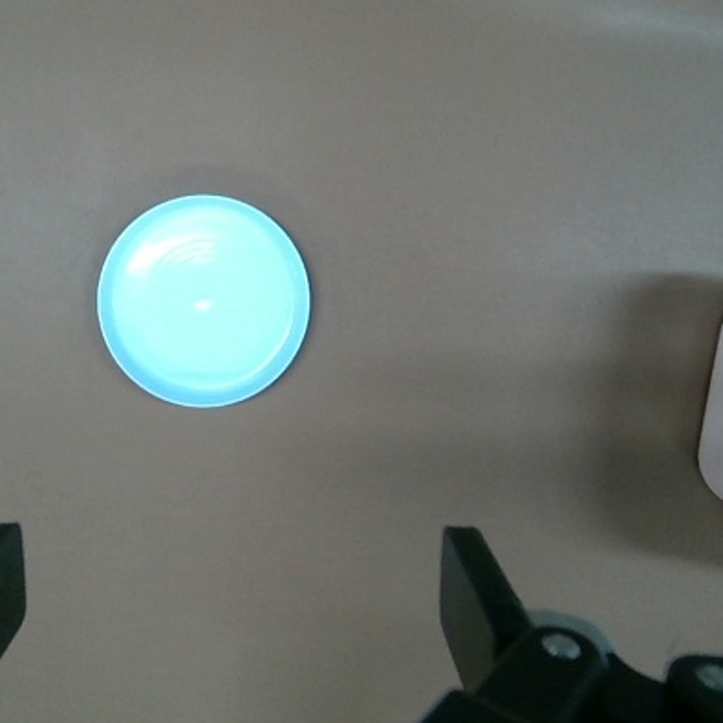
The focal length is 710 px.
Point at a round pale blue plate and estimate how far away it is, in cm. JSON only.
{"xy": [204, 299], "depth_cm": 63.0}
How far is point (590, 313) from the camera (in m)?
0.637
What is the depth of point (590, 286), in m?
0.637
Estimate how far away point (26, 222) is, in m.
0.636
